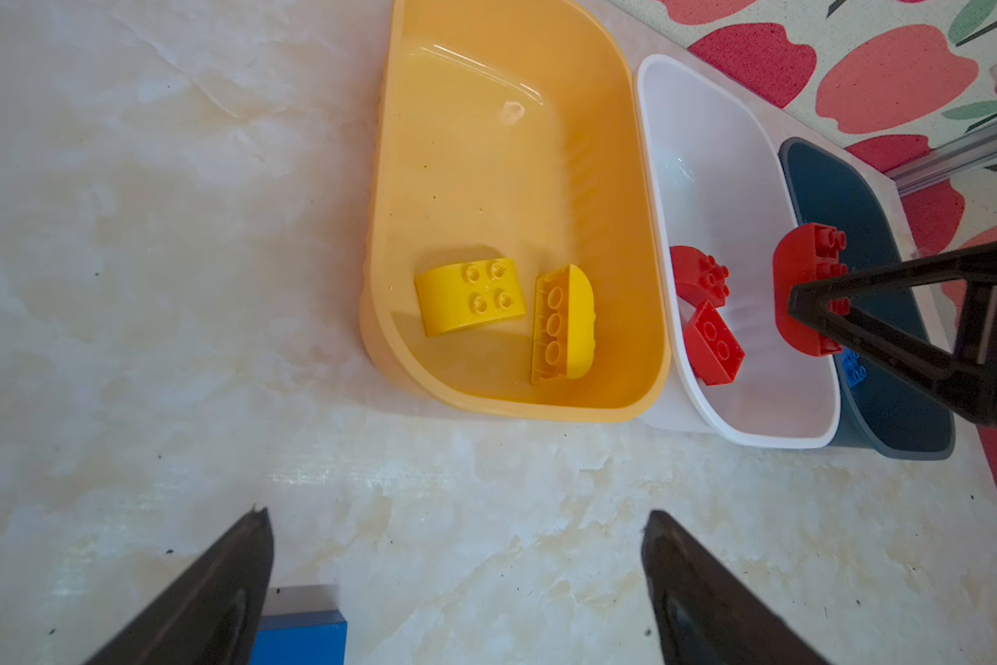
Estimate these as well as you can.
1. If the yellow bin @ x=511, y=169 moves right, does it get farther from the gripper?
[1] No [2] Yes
[2] Yes
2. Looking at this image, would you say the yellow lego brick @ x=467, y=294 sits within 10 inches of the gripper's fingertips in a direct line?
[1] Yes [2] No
[1] Yes
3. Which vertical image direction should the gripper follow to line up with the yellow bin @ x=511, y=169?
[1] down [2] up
[2] up
